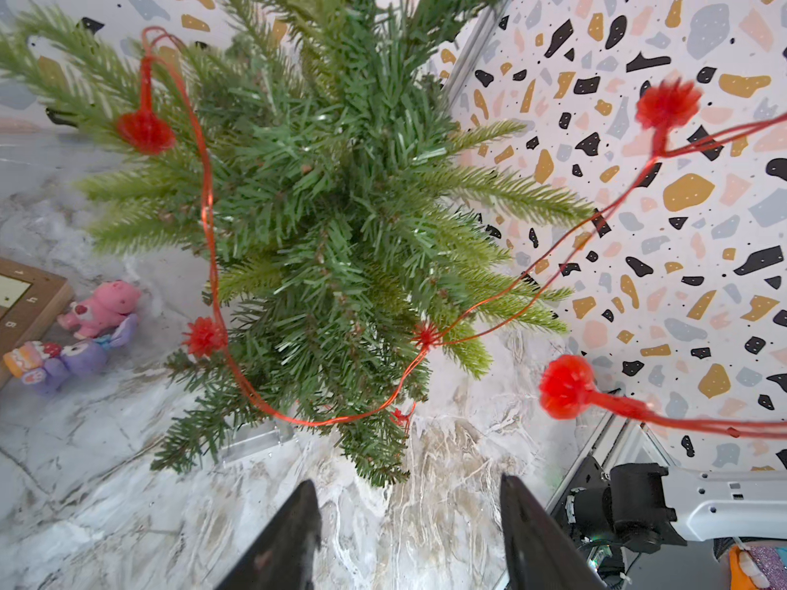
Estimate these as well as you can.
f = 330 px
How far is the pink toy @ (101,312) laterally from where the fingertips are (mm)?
Left by 307 mm.
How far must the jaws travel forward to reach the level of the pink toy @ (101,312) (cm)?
22.7 cm.
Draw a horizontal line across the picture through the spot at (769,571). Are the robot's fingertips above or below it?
Above.
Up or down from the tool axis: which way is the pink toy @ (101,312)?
Down.
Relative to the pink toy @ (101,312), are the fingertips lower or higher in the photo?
Lower.
